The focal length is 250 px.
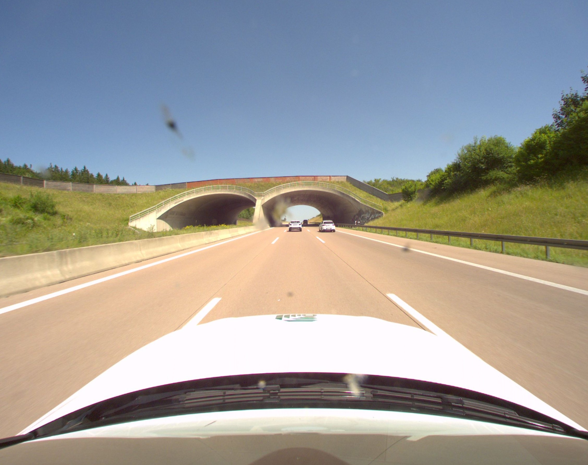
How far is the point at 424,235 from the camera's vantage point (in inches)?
858

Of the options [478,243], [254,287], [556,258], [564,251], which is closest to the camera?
[254,287]

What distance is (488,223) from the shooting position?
17.2 metres

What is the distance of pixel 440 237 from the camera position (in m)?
19.3

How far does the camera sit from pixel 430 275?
22.5 feet

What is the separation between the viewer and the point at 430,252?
11.4 m

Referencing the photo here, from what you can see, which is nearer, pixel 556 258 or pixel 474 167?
pixel 556 258

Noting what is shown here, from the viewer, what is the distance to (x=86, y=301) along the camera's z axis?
201 inches

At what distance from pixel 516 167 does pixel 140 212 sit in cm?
5853

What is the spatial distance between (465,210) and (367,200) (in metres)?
30.5

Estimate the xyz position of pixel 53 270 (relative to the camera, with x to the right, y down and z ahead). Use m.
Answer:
(-6.26, 0.96, 6.62)

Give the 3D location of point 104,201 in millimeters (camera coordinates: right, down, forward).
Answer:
(-40140, -6579, 53091)

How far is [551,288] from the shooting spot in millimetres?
5460

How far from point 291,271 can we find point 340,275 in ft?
4.93

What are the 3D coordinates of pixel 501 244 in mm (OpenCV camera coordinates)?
(11333, 591, 13985)

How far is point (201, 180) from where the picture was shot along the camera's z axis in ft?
204

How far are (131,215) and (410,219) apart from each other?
50332 millimetres

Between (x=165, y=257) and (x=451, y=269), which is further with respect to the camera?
(x=165, y=257)

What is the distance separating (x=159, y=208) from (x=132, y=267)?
48.6 meters

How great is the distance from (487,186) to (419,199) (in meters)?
13.9

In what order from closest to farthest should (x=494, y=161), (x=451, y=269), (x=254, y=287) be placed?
(x=254, y=287)
(x=451, y=269)
(x=494, y=161)

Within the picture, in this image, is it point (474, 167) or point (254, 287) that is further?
point (474, 167)

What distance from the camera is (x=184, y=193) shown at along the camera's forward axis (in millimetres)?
58491
